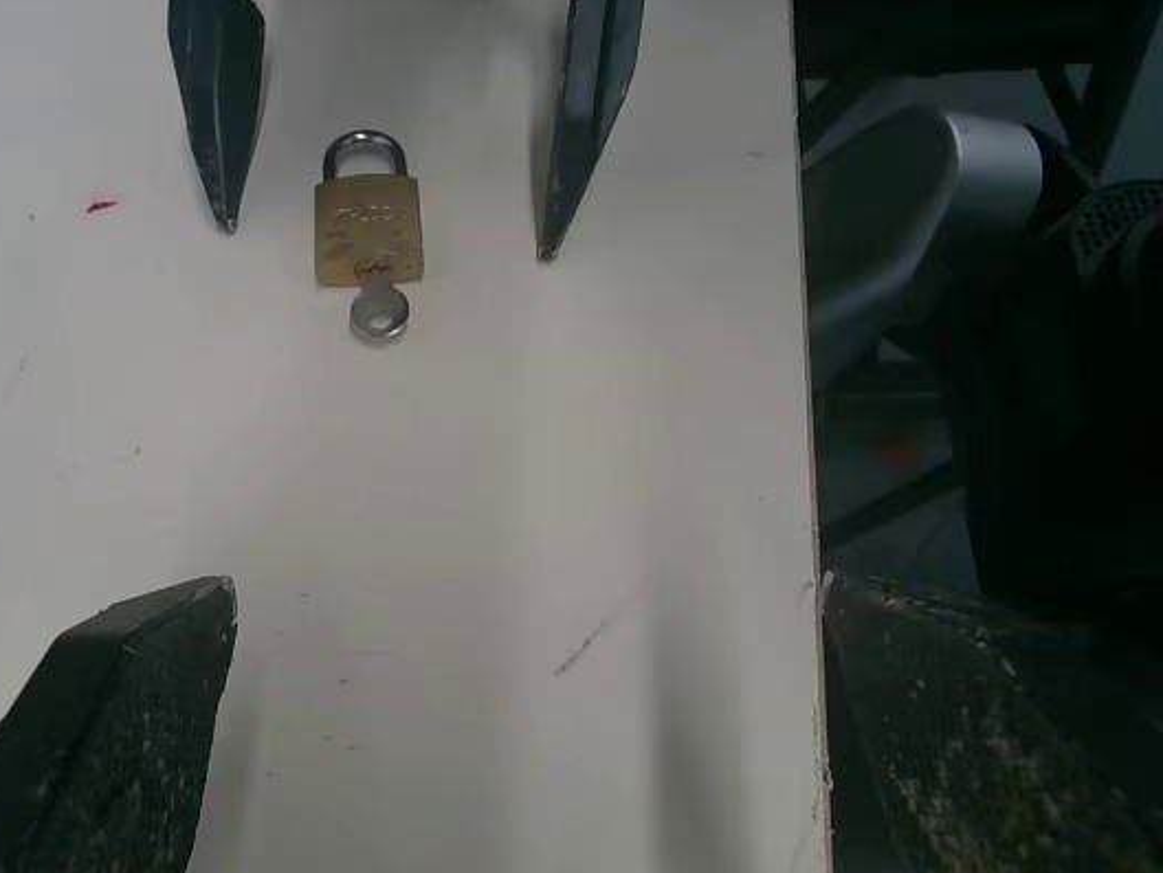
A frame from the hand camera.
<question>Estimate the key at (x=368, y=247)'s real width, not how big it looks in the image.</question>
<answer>The real width of the key at (x=368, y=247) is roughly 2.3 cm.</answer>
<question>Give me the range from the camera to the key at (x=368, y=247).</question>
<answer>The distance from the camera to the key at (x=368, y=247) is 18.4 cm.</answer>
